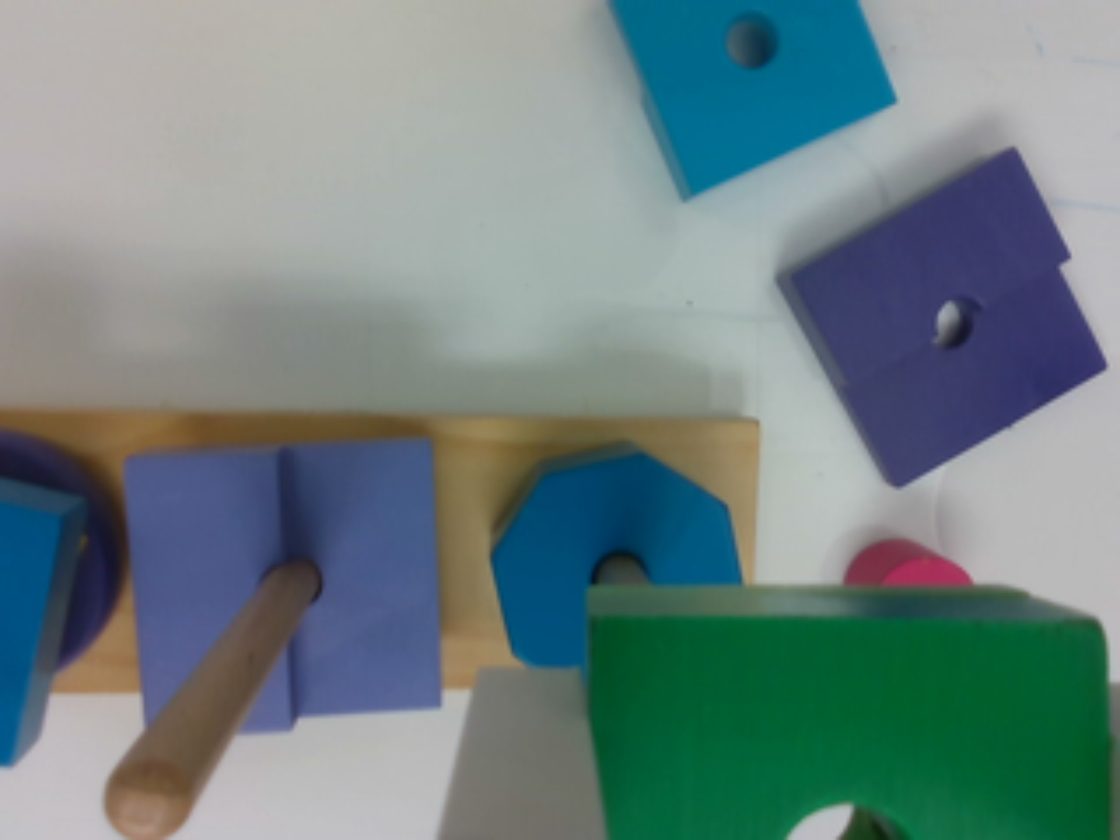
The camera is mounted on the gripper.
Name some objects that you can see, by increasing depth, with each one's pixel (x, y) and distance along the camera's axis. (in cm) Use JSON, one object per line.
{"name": "blue block", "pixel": [40, 530], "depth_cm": 26.5}
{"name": "purple block", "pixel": [204, 526], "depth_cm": 28.7}
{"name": "blue octagonal block", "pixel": [575, 512], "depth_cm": 30.5}
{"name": "purple round disc", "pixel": [96, 589], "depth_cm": 31.2}
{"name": "blue block", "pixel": [715, 120], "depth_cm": 32.6}
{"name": "wooden peg board", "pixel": [477, 460], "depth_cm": 33.0}
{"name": "pink cylinder", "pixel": [890, 561], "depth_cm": 34.8}
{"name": "purple block", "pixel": [939, 327], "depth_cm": 35.5}

